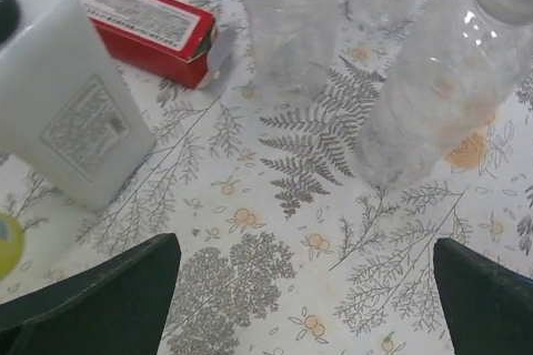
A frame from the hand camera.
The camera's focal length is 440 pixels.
Q: For the next grasp on the white bottle at (44, 90), shift left or shift right?
A. right B. left
A: B.
Q: What lateral offset separates the red box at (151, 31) from the gripper's fingertips?
A. 12.3 cm to the right B. 12.3 cm to the left
A: B.
Q: Would the gripper still be short of the white bottle at (44, 90) after advancing 4.8 cm in the direction it points?
A. Yes B. No
A: A.
Q: Still short of the red box after the jaws advance 40 cm straight ahead?
A. Yes B. No
A: B.
